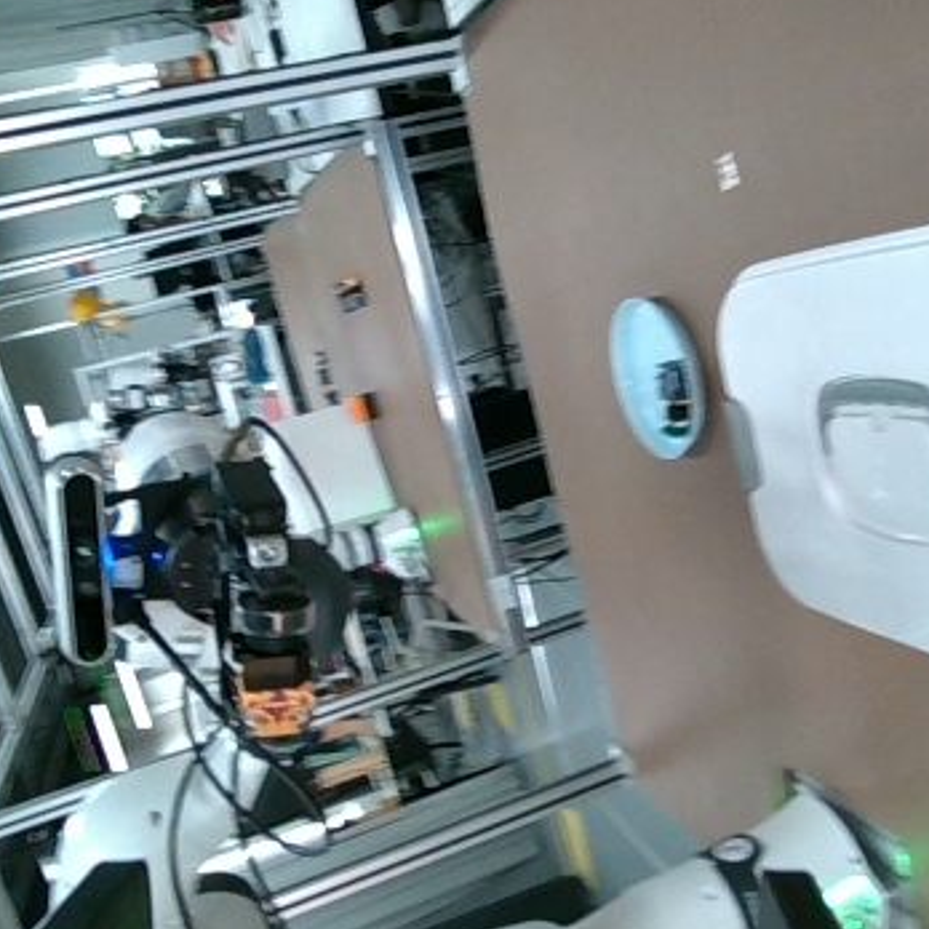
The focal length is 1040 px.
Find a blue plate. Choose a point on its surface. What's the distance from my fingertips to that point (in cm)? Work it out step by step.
Where the fingertips would meet: at (464, 893), depth ≈ 16.4 cm
Blue plate: at (652, 359), depth ≈ 115.1 cm
Forward = object depth - fingertip depth = 115.1 - 16.4 = 98.7 cm
Right of the fingertips ≈ 14.4 cm
Down from the fingertips ≈ -23.5 cm
Distance = √(forward² + right² + down²) = √(98.7² + 14.4² + (-23.5)²) = 102.5 cm
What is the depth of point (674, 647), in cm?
137.3
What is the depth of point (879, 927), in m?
1.06
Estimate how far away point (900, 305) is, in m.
0.52
